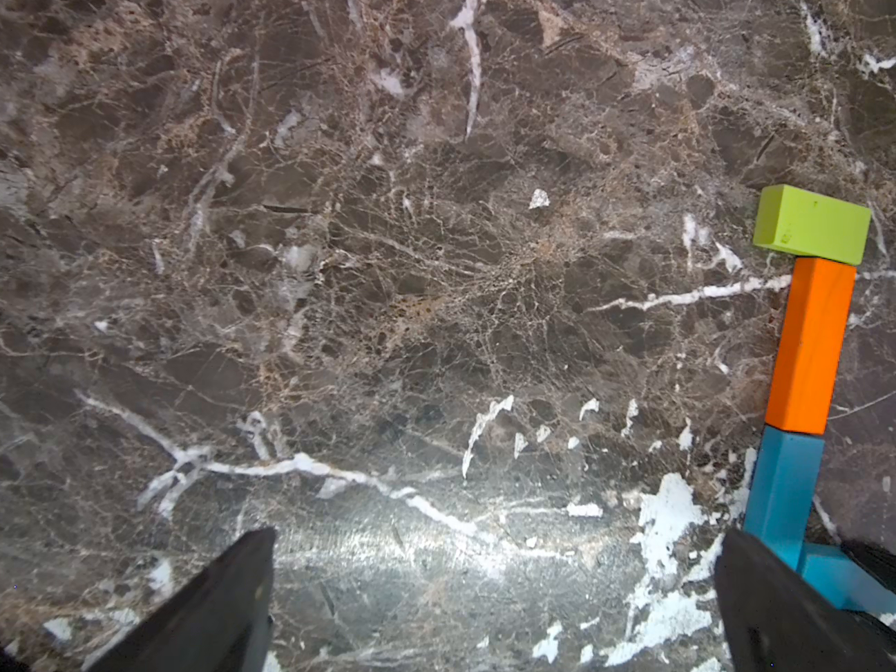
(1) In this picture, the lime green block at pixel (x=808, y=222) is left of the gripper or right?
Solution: right
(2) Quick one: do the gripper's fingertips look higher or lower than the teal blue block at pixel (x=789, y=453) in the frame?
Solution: lower
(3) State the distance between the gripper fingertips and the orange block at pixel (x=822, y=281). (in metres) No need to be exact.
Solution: 0.24
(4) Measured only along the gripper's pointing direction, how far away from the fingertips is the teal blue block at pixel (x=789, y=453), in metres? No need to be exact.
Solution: 0.13
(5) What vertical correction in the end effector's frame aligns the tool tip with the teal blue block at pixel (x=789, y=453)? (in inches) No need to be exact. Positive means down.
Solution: 4
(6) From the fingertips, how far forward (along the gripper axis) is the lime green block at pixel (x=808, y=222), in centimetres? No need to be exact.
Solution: 17
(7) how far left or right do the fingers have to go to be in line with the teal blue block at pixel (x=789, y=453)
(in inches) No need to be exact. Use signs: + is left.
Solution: -6
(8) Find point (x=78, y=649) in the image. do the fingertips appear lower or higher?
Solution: higher
